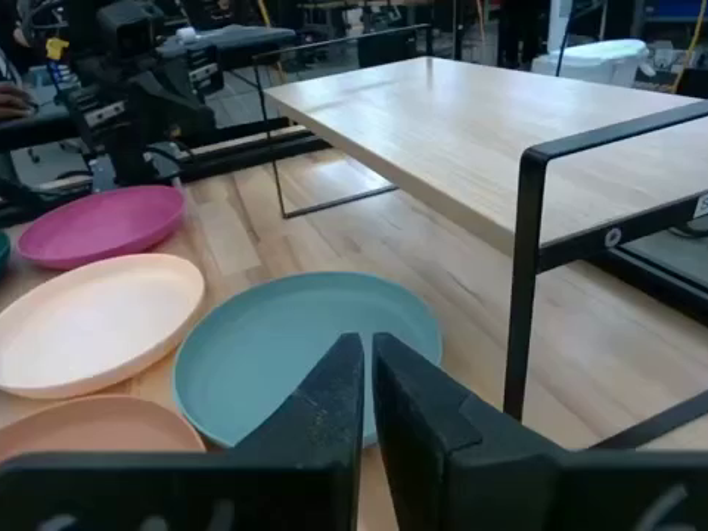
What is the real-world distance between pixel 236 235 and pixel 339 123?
0.25 metres

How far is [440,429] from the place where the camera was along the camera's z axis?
0.06m

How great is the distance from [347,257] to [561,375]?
0.757 ft

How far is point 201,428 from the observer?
0.950 feet

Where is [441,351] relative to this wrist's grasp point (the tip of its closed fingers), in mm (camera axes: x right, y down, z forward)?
(56, 41, 224)

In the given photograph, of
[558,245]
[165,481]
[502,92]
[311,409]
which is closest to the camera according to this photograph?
[165,481]

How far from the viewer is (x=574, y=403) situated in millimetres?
303

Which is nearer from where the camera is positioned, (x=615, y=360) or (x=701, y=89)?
(x=615, y=360)

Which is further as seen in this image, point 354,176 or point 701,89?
point 701,89

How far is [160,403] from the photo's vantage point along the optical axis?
0.30 metres

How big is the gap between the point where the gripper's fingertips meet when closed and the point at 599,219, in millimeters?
135

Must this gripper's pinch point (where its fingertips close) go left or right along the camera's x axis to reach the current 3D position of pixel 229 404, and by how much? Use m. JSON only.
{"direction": "left", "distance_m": 0.089}

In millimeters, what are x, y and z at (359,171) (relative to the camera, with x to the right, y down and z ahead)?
(6, -135, 692)

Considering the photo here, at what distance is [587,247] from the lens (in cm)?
19.5

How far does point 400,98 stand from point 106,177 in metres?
0.52

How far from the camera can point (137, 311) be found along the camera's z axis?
17.03 inches

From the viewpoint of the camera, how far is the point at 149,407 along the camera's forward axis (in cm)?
30.8

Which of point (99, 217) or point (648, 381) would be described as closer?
point (648, 381)

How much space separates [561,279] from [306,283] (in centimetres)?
22.2

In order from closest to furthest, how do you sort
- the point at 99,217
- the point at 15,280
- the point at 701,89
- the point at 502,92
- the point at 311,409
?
the point at 311,409 < the point at 502,92 < the point at 15,280 < the point at 99,217 < the point at 701,89

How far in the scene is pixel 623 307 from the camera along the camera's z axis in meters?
0.38

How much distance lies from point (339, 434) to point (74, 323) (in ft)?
1.46

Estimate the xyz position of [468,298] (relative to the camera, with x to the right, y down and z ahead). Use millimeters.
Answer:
(95, 28, 406)

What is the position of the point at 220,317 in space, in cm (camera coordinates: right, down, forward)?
(-11.3, 4.4, 39.4)

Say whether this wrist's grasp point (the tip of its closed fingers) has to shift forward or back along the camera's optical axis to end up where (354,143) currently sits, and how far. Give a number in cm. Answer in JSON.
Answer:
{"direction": "forward", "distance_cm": 20.4}

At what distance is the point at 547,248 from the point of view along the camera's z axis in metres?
0.19

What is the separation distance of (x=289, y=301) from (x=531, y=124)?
9.19 inches
